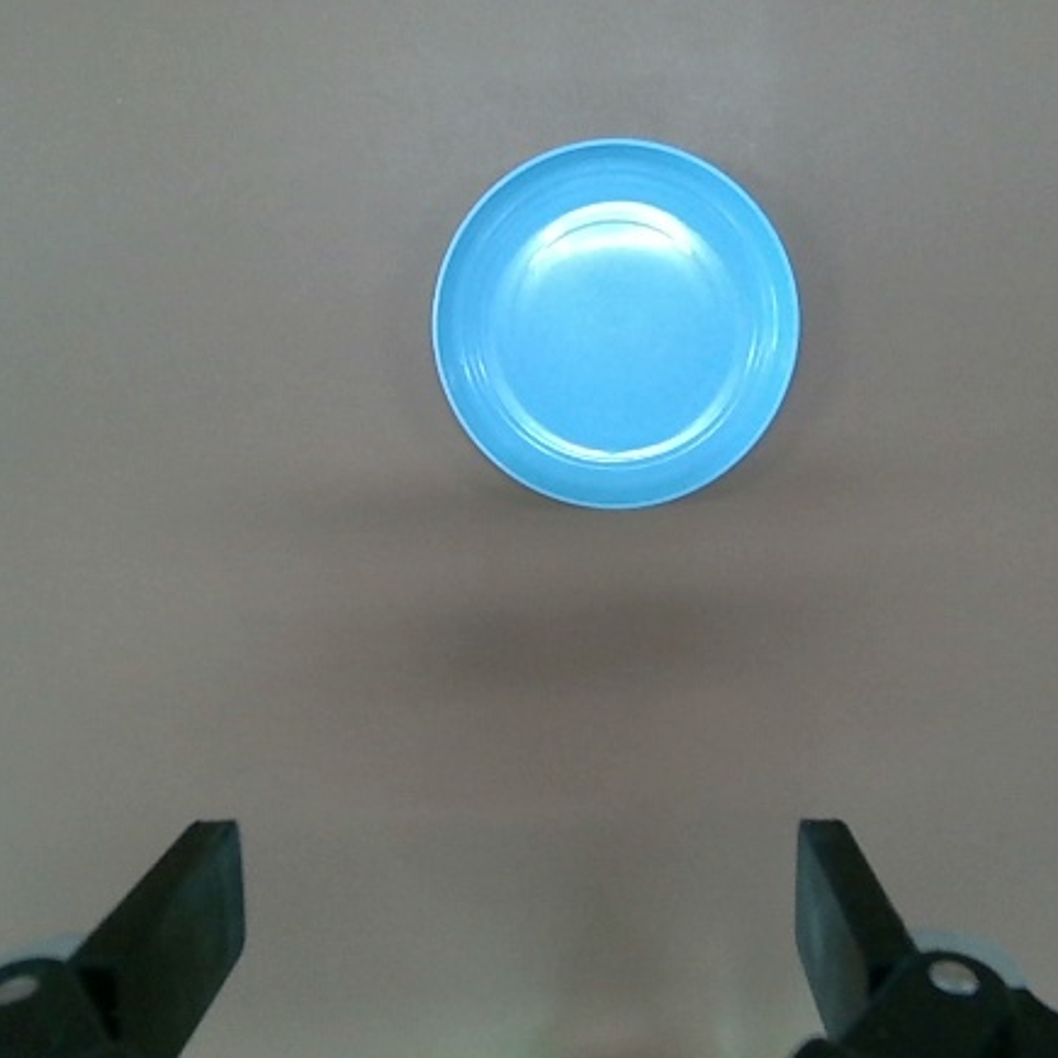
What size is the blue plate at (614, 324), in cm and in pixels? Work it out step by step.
True size ~ 19.9 cm
Edge pixels: (616, 139), (616, 509)
Size in pixels = 509 - 139 = 370 px
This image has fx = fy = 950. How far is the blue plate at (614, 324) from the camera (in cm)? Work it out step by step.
Depth = focal length * true size / size in pixels = 950 * 19.9 / 370 = 51.1 cm
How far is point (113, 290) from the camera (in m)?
0.530
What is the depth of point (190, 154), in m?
0.513
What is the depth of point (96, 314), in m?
0.533
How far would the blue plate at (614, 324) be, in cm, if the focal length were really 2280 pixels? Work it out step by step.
Depth = focal length * true size / size in pixels = 2280 * 19.9 / 370 = 122.6 cm
